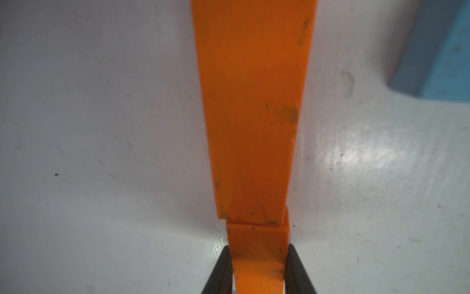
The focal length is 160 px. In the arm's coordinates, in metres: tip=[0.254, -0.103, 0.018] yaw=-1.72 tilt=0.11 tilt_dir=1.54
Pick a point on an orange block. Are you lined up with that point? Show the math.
Orange block: pixel (258, 259)
Going straight down, the gripper lands at: (249, 250)
Error right in the image ≈ 0.005 m
Error up in the image ≈ 0.012 m (measured in the arm's xy plane; from this camera angle, the point appears below the landing spot)
Image right, in the arm's axes = (cos(yaw), sin(yaw)) = (cos(-1.72), sin(-1.72)) = (-0.149, -0.989)
Image up, in the arm's axes = (-sin(yaw), cos(yaw)) = (0.989, -0.149)
Move = error right * image right + error up * image up = 0.005 * (-0.149, -0.989) + 0.012 * (0.989, -0.149) = (0.011, -0.007) m
New position = tip + move = (0.254, -0.103) + (0.011, -0.007) = (0.265, -0.110) m
Distance to move = sqrt(0.011^2 + (-0.007)^2) = 0.013 m
Lined up (within 0.02 m)? 0.013 < 0.02, so yes
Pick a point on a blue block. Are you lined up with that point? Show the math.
Blue block: pixel (437, 63)
Going straight down, the gripper lands at: (249, 250)
Error right in the image ≈ 0.048 m
Error up in the image ≈ 0.089 m
Image right, in the arm's axes = (cos(yaw), sin(yaw)) = (cos(-1.72), sin(-1.72)) = (-0.149, -0.989)
Image up, in the arm's axes = (-sin(yaw), cos(yaw)) = (0.989, -0.149)
Move = error right * image right + error up * image up = 0.048 * (-0.149, -0.989) + 0.089 * (0.989, -0.149) = (0.081, -0.061) m
New position = tip + move = (0.254, -0.103) + (0.081, -0.061) = (0.335, -0.164) m
Distance to move = sqrt(0.081^2 + (-0.061)^2) = 0.101 m
Lined up (within 0.02 m)? 0.101 >= 0.02, so no
